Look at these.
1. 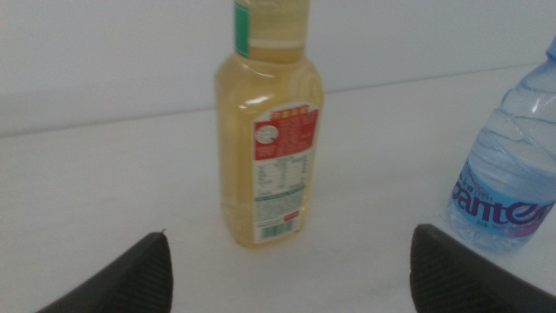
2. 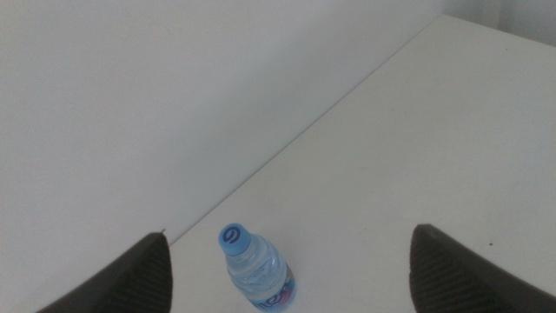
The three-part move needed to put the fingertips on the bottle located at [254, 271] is 3.0 cm left, 20.8 cm down and 25.8 cm forward.
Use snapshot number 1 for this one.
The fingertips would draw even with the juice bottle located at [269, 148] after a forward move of 11.8 cm.
